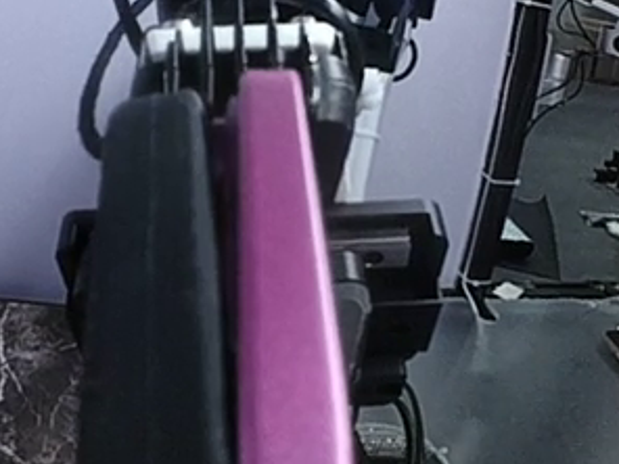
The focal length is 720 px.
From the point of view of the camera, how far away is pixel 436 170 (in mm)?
806

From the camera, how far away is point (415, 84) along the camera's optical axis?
2.492 ft

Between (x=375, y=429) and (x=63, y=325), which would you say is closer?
(x=375, y=429)

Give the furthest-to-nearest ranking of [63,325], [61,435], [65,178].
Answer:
[65,178] → [63,325] → [61,435]

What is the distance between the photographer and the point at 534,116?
0.772m

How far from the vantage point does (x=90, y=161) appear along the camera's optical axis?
0.726 m

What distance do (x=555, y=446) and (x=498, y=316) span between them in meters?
0.237

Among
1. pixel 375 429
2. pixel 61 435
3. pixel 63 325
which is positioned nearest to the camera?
pixel 61 435

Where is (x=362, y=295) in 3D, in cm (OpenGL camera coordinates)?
(1.3, -1.6, -17.5)

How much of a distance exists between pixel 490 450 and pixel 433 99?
378mm

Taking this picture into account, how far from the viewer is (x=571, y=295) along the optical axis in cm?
90.3

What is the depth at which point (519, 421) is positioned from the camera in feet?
2.098

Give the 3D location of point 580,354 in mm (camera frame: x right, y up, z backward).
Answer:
(305, -142, -767)

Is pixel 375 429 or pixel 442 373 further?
pixel 442 373

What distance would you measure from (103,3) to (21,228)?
263 mm

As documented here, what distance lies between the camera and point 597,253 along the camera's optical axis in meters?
3.242

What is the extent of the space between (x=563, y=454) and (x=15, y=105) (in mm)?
628

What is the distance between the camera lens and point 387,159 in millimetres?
791

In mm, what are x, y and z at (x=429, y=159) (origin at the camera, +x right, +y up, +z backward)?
(135, 80, -798)

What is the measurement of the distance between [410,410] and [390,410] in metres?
0.020

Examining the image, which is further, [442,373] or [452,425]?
[442,373]

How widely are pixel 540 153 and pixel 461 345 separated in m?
4.051

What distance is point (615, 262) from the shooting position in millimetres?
3156
